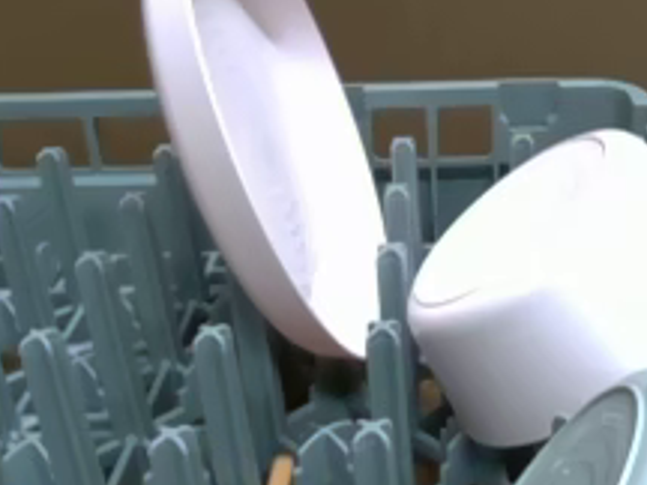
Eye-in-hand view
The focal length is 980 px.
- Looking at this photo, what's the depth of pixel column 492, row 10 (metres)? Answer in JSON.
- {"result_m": 0.568}
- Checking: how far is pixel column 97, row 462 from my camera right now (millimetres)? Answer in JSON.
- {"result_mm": 338}
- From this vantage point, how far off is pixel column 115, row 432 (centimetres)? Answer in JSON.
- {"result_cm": 38.2}
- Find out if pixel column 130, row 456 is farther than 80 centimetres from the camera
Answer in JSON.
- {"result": false}
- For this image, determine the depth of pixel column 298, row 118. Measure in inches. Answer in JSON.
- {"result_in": 17.4}
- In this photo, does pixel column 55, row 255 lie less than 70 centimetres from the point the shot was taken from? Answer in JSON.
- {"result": true}
